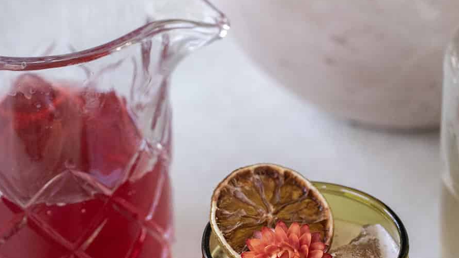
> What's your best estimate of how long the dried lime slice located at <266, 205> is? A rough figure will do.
The overall length of the dried lime slice located at <266, 205> works out to 0.05 m.
